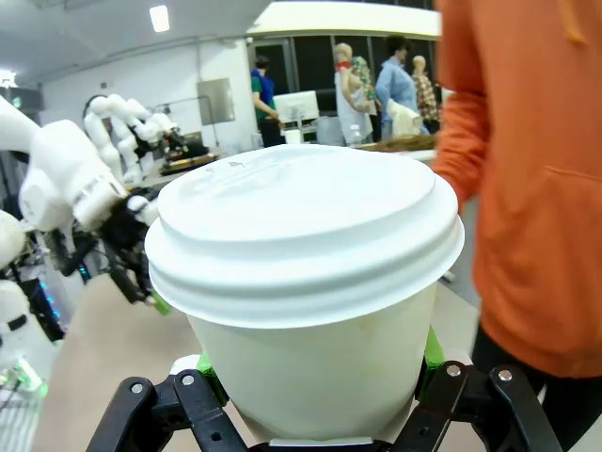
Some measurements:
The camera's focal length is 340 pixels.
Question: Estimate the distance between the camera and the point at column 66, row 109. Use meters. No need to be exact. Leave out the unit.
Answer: 4.5

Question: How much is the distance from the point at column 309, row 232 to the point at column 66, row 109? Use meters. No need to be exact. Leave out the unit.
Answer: 6.3

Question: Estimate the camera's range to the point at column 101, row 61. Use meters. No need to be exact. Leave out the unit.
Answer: 4.5

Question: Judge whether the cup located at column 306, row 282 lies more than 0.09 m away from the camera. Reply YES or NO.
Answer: NO.

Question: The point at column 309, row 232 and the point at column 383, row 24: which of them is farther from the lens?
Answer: point at column 383, row 24

